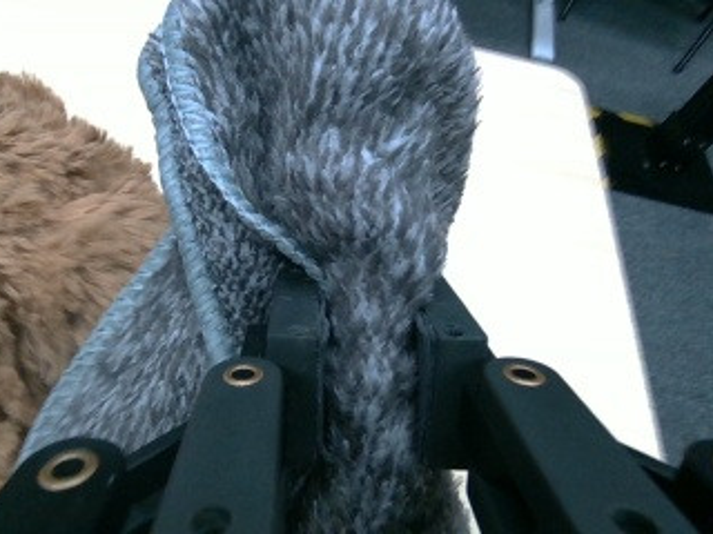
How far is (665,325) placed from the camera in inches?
45.91

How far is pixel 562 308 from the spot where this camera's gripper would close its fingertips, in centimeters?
19.6

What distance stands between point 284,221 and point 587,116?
1.194ft

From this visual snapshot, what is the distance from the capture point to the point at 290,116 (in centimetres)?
8.0

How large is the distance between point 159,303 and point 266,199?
0.099 ft

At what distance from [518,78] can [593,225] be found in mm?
146

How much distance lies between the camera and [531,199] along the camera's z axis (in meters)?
0.316

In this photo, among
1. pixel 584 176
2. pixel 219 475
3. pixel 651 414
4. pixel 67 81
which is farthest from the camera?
pixel 584 176

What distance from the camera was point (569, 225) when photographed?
31.0cm

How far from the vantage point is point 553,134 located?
1.176 ft

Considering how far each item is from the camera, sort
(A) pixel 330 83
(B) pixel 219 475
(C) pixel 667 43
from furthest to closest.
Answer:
(C) pixel 667 43 → (A) pixel 330 83 → (B) pixel 219 475

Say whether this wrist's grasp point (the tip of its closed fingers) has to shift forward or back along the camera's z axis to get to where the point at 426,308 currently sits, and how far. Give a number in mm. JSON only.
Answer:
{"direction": "back", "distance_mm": 26}

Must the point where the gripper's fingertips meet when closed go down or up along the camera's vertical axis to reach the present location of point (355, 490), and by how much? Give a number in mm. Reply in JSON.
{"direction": "down", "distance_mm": 29}

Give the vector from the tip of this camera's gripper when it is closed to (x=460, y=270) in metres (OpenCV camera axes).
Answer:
(0.058, -0.007, 0.160)

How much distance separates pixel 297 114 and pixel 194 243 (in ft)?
0.097

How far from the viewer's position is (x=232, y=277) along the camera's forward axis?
0.086 metres

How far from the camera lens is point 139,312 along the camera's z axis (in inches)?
3.55

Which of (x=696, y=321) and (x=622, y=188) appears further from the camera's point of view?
(x=622, y=188)

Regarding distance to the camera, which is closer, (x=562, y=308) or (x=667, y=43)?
(x=562, y=308)

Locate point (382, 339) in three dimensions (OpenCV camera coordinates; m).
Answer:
(0.004, 0.012, 0.082)

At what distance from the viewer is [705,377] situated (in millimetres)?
1112

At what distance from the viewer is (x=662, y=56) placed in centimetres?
181.4

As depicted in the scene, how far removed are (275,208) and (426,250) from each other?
27 mm

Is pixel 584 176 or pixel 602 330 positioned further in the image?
pixel 584 176

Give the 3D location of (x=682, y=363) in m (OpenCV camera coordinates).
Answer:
(0.710, 0.212, 1.120)

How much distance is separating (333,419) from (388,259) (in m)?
0.029

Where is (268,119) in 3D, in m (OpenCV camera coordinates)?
(-0.015, -0.026, 0.083)
